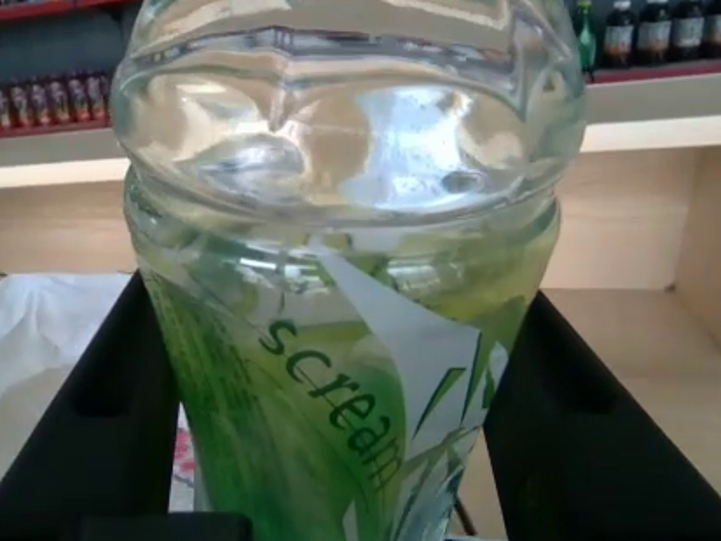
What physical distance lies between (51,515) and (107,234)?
574mm

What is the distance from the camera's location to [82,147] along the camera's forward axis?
474 mm

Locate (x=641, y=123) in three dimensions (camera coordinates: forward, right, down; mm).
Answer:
(386, 173, -92)

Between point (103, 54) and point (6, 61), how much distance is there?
370 mm

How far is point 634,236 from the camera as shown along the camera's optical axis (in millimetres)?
515

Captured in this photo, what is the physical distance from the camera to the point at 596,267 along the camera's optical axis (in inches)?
20.96

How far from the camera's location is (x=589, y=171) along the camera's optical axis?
0.496 metres

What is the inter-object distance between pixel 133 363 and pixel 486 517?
0.288m

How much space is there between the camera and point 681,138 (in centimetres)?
38.5

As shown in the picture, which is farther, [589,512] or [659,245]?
[659,245]

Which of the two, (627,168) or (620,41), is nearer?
(627,168)

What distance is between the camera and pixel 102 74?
5.825ft

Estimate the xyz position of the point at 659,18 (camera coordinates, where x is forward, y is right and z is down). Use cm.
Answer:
(165.4, 78.7, -67.6)

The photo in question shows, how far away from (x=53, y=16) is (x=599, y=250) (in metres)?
1.948

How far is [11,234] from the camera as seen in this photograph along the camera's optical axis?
1.963ft

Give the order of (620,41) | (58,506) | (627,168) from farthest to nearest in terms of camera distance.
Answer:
(620,41) > (627,168) > (58,506)

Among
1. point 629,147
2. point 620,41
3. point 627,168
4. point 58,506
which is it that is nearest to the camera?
point 58,506

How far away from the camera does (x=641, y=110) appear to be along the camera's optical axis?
1.354ft

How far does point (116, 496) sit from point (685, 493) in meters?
0.068

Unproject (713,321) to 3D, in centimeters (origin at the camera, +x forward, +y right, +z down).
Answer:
(46.3, 25.6, 3.8)

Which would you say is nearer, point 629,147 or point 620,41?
point 629,147

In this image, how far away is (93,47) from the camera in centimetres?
184.4
